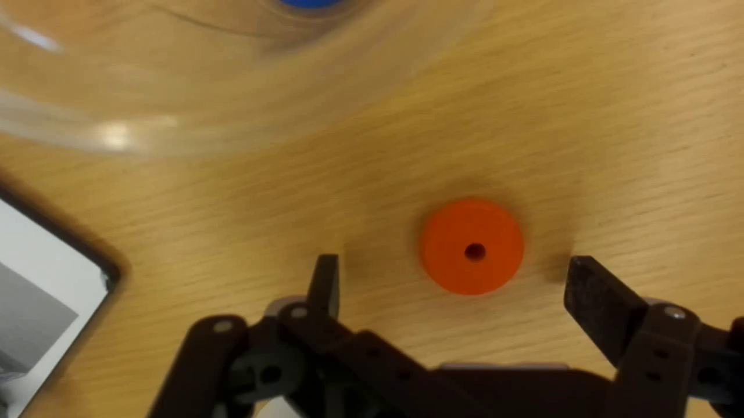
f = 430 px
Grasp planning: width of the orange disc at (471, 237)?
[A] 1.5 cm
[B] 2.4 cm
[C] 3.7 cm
C

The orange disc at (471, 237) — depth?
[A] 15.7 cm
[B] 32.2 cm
A

